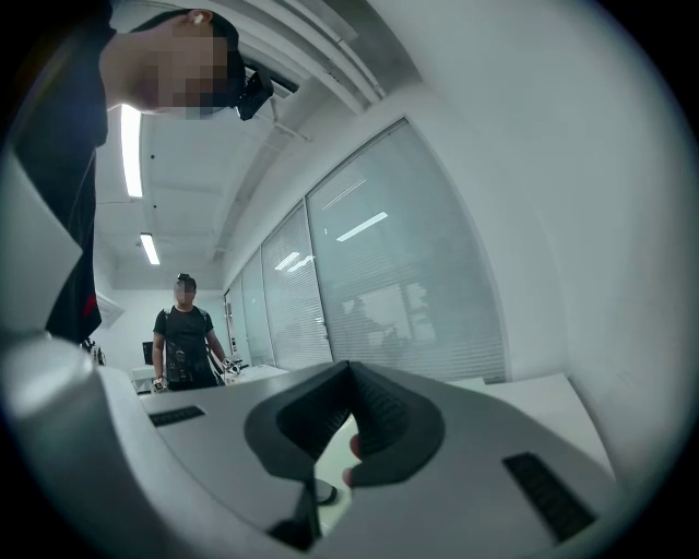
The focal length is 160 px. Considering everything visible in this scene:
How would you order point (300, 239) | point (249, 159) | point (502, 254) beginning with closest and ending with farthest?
point (502, 254), point (300, 239), point (249, 159)

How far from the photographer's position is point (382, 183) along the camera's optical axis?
901 millimetres

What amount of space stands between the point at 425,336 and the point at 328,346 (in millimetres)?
689

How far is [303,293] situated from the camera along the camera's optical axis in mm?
1335

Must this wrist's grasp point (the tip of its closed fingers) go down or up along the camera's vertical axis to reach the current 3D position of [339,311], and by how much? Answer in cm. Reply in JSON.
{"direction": "down", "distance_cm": 16.8}

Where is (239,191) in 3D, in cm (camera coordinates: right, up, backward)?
(-183.1, 144.4, -223.1)

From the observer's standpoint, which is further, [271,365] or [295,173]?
[271,365]

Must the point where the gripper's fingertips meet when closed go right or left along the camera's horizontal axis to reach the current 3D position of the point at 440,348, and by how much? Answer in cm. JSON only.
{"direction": "right", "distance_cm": 43.7}

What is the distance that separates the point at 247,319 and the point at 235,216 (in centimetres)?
200.0

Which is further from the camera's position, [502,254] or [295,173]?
[295,173]

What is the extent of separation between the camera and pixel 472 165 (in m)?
0.585

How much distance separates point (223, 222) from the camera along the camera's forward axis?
2551 mm

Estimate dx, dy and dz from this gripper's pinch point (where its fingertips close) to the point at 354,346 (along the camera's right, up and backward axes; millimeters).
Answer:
(31, -381, -901)

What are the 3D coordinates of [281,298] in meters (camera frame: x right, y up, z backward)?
(-0.697, -0.199, -1.575)

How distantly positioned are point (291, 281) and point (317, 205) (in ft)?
2.310

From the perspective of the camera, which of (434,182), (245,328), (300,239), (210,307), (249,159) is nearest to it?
(434,182)

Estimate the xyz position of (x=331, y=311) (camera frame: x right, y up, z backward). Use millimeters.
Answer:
(-134, -230, -1133)

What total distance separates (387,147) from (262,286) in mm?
1912

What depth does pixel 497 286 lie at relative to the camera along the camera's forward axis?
550mm

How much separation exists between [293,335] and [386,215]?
1.268m

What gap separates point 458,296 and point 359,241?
2.047ft

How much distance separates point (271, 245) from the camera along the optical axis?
5.842ft

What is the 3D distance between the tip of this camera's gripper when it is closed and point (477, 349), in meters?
0.791

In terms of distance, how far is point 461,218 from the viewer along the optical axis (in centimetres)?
64.6

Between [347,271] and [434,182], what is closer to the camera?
[434,182]

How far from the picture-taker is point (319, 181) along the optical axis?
4.087 feet

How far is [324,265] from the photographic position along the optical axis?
3.896 feet
